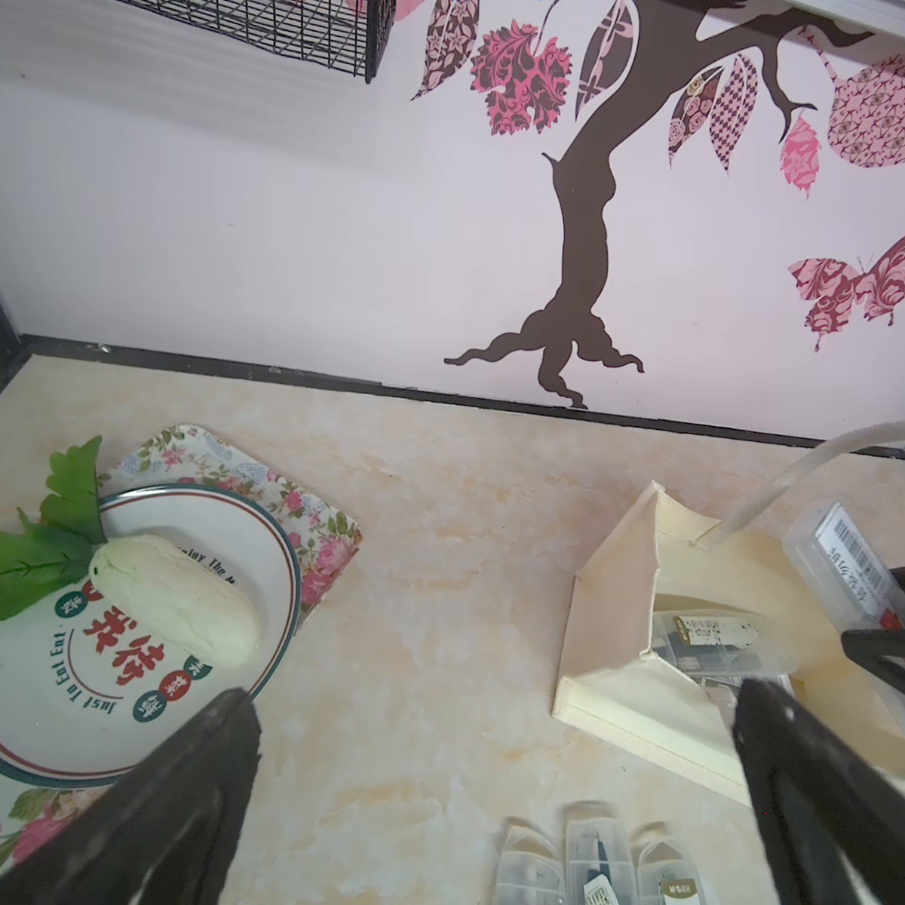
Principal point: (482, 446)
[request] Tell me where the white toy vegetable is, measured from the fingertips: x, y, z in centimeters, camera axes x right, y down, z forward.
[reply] (-22.6, 3.5, 23.7)
